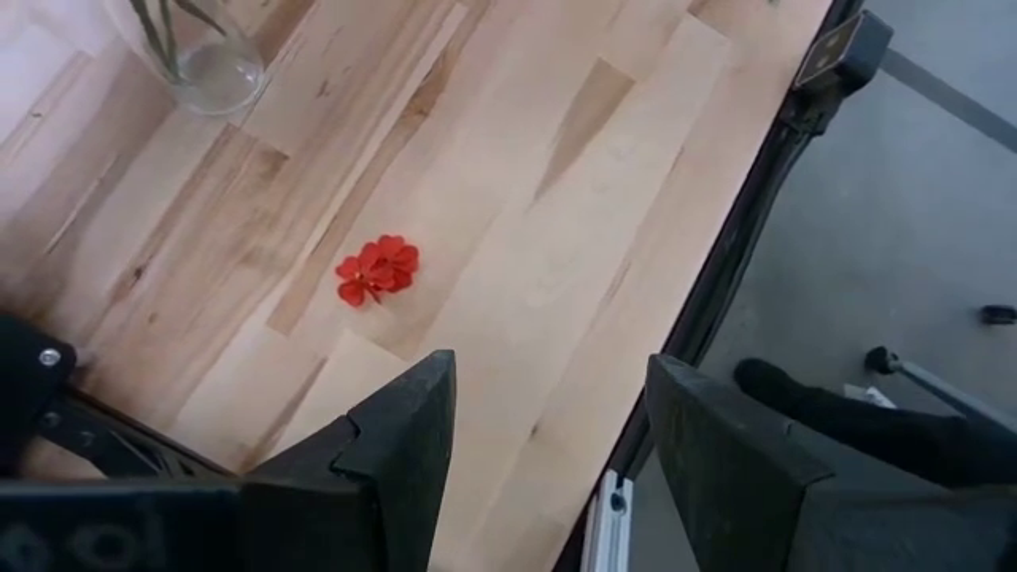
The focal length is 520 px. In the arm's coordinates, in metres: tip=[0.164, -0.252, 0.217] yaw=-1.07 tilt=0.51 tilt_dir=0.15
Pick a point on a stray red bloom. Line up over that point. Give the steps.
Stray red bloom: pixel (378, 270)
Where the gripper would land: (462, 365)
Gap right in the image ≈ -0.053 m
Gap up in the image ≈ 0.057 m
Image right, in the arm's axes = (cos(yaw), sin(yaw)) = (cos(-1.07), sin(-1.07)) = (0.480, -0.877)
Image up, in the arm's axes = (-sin(yaw), cos(yaw)) = (0.877, 0.480)
Move = gap right × image right + gap up × image up = -0.053 × (0.480, -0.877) + 0.057 × (0.877, 0.480) = (0.025, 0.074) m
New position = tip + move = (0.164, -0.252) + (0.025, 0.074) = (0.189, -0.178) m
Length of the move = √(0.025² + 0.074²) = 0.078 m
Lined up to begin with (within 0.02 m)? 0.078 ≥ 0.02, so no
